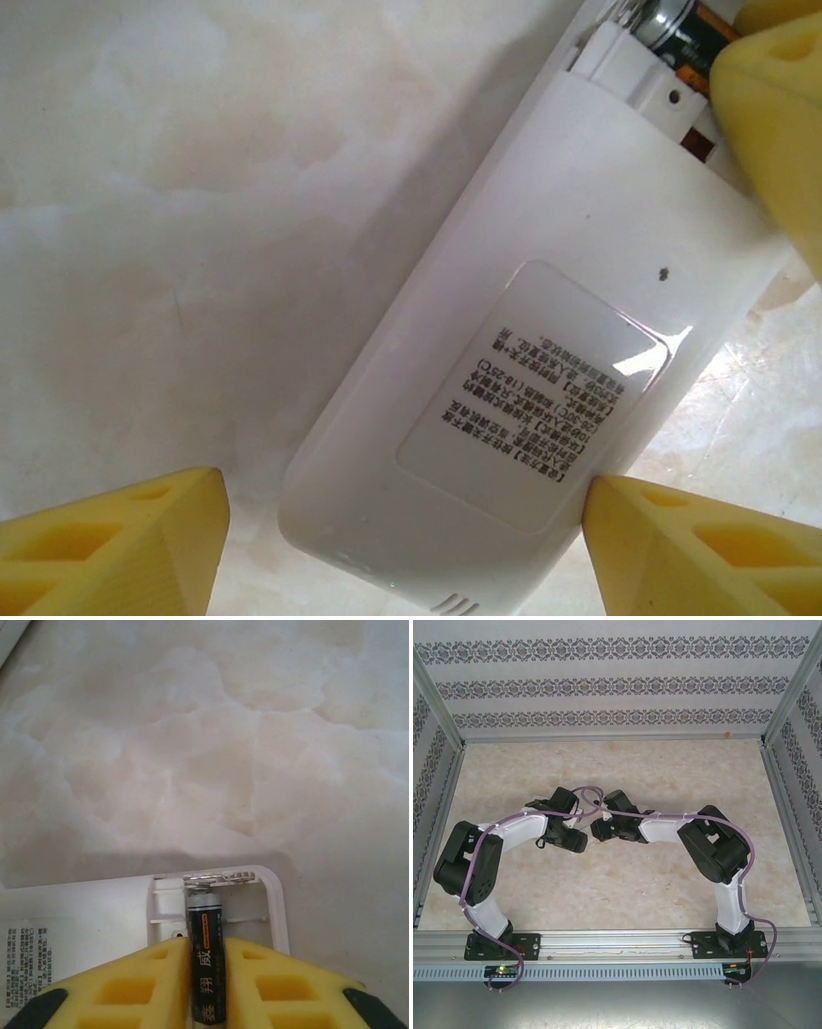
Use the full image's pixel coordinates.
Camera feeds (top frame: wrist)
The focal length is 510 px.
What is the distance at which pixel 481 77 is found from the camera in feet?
0.30

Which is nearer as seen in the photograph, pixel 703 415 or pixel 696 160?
pixel 696 160

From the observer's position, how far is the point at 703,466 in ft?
0.36

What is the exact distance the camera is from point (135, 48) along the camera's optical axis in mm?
86

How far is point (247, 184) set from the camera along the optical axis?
0.300ft

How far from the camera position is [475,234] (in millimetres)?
79

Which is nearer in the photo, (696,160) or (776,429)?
(696,160)

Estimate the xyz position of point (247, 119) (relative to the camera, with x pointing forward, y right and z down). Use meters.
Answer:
(0.089, -0.028, -0.034)

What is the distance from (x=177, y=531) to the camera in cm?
7.5

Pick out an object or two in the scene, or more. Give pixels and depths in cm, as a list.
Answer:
- remote (513, 372): 8.3 cm

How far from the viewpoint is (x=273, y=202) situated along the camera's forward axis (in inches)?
3.64

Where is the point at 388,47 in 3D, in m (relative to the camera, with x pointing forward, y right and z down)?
(0.088, -0.002, -0.046)

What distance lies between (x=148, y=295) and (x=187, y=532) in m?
0.04

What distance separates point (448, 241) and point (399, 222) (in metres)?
0.02

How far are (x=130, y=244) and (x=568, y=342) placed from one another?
0.08 metres

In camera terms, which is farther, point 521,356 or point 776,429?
point 776,429

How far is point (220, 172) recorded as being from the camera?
0.297 ft

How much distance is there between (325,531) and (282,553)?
0.03 meters
